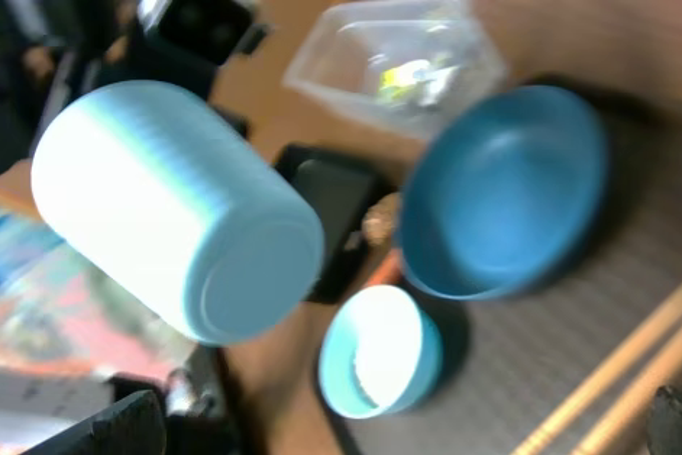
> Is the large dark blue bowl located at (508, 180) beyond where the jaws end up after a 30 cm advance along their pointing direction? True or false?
true
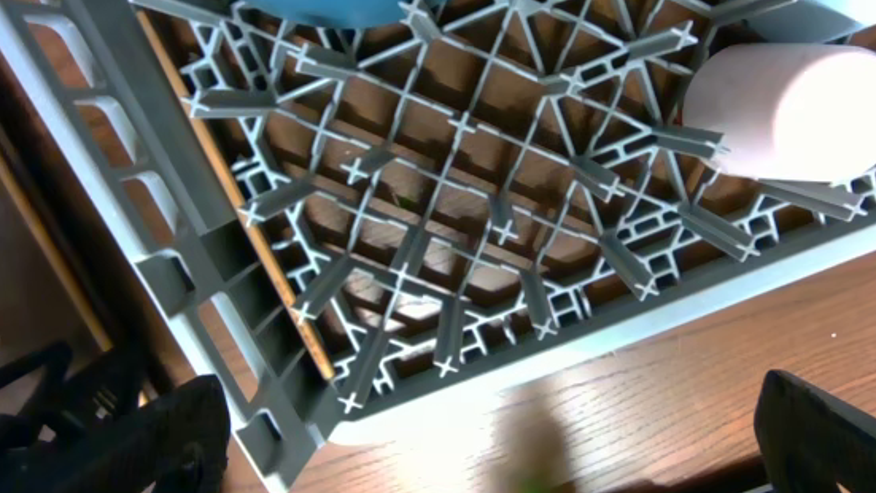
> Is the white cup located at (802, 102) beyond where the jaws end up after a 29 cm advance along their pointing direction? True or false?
false
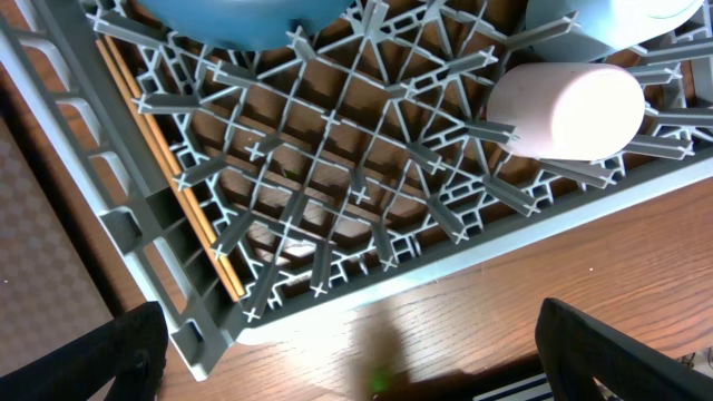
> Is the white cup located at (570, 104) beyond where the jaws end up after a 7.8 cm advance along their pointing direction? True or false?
true
